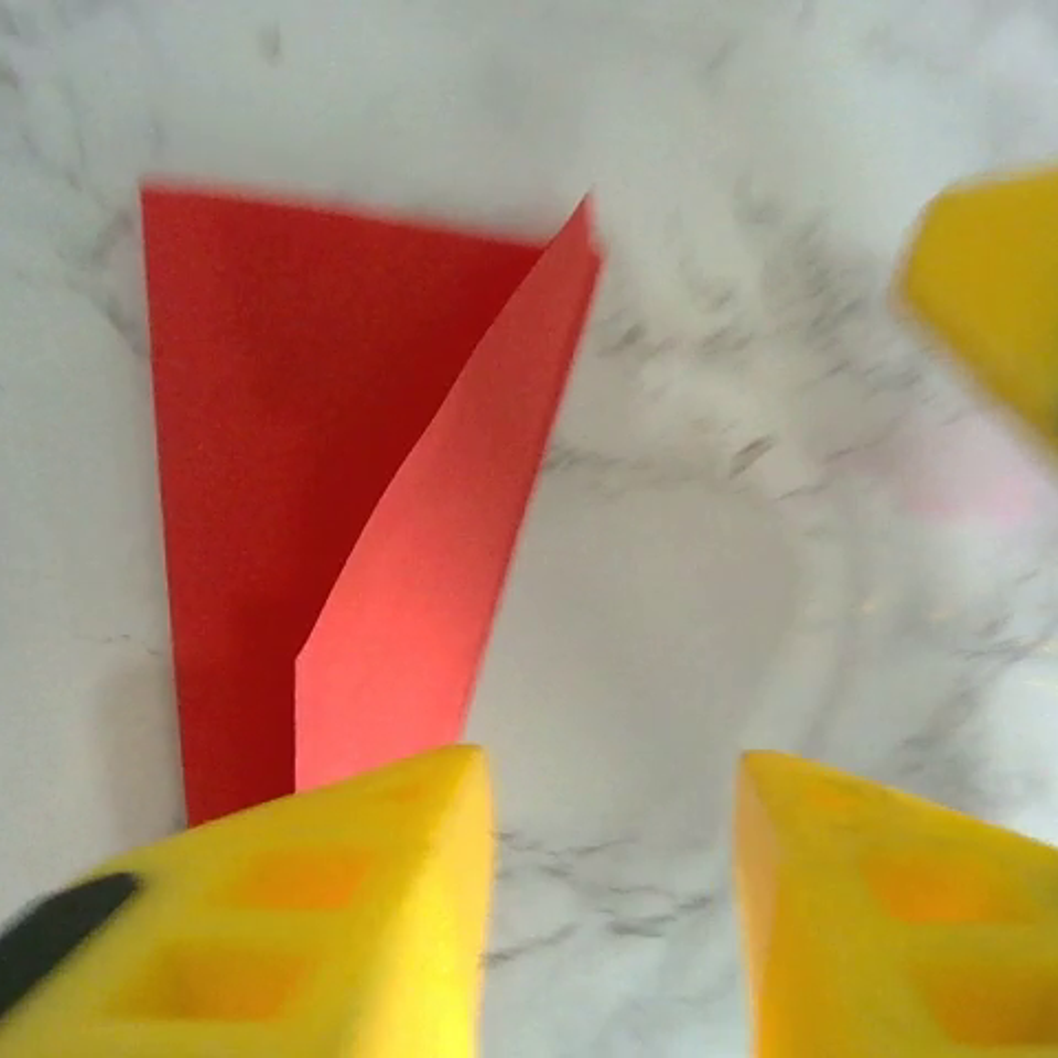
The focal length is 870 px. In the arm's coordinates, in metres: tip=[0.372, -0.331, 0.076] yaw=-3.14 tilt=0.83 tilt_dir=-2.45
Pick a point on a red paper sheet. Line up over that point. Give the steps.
Red paper sheet: at (316, 331)
Going straight down, the gripper lands at: (364, 688)
Error right in the picture ≈ -0.008 m
Error up in the picture ≈ 0.059 m
Picture right, in the arm's axes = (cos(yaw), sin(yaw)) = (cos(-3.14), sin(-3.14)) = (-1.000, -0.002)
Picture up, in the arm's axes = (-sin(yaw), cos(yaw)) = (0.002, -1.000)
Move = error right × picture right + error up × picture up = -0.008 × (-1.000, -0.002) + 0.059 × (0.002, -1.000) = (0.008, -0.059) m
New position = tip + move = (0.372, -0.331) + (0.008, -0.059) = (0.380, -0.390) m
Distance to move = √(0.008² + (-0.059)²) = 0.060 m
Lined up before the move (within 0.02 m)? 0.060 ≥ 0.02, so no
